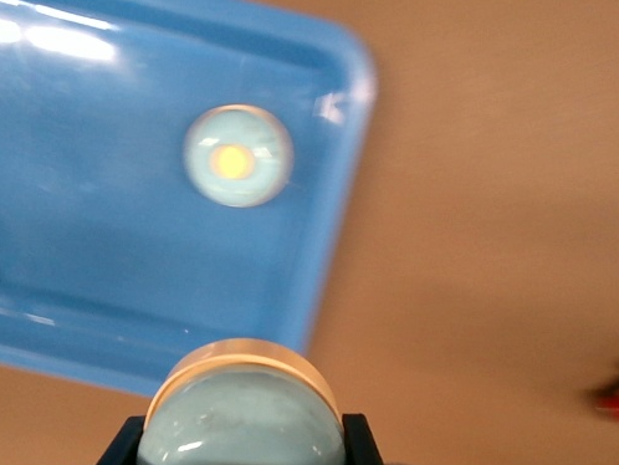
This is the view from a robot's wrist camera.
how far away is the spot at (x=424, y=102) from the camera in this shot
Depth: 0.316m.

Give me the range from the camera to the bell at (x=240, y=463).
The bell at (x=240, y=463) sits about 0.112m away.

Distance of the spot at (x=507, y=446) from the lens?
The camera is 0.382m from the spot at (x=507, y=446).

